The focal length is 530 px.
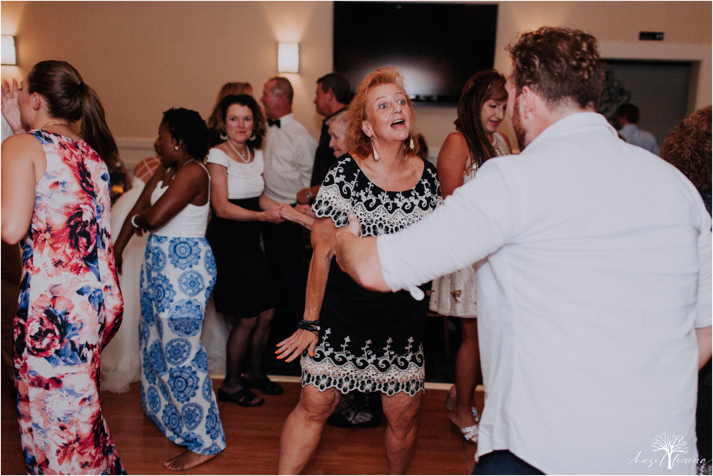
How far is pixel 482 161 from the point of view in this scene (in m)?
2.45

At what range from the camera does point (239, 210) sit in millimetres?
2717

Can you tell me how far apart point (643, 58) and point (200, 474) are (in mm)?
5529

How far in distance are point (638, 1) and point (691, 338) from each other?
17.8 ft

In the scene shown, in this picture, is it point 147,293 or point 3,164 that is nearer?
point 3,164

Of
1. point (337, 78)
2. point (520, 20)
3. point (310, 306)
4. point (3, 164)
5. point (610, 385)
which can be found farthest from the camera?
point (520, 20)

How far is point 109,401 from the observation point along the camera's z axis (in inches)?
115

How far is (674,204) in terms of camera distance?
997 mm

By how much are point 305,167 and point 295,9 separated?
2.28 meters

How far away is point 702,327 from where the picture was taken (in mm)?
1193

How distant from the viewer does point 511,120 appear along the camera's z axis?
106 centimetres

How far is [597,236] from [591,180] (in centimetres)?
10

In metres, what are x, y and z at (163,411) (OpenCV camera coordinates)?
(-0.92, 0.83, 2.55)

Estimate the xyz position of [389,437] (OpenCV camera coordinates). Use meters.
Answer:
(0.13, 0.77, 2.07)

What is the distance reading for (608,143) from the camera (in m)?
1.02

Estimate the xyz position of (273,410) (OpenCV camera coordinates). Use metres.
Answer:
(-0.45, 0.93, 2.89)

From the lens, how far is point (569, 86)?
1.04 meters

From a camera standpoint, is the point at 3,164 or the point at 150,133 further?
the point at 150,133

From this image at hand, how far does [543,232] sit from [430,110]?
187 inches

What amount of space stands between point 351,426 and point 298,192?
1.57 metres

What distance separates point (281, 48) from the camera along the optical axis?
532 centimetres

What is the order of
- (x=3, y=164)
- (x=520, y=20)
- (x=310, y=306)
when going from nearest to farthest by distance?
(x=3, y=164), (x=310, y=306), (x=520, y=20)
